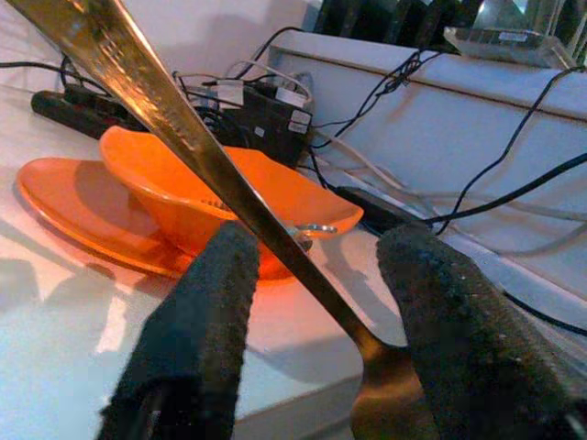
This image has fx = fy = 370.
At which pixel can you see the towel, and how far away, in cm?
The camera can't see the towel from here.

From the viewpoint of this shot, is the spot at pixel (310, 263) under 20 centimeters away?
yep

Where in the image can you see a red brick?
This image doesn't seem to have a red brick in it.

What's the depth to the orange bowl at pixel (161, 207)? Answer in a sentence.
It's about 20.7 centimeters away.

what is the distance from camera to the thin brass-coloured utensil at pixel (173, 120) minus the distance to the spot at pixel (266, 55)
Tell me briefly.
Around -64.6 centimeters, I think.

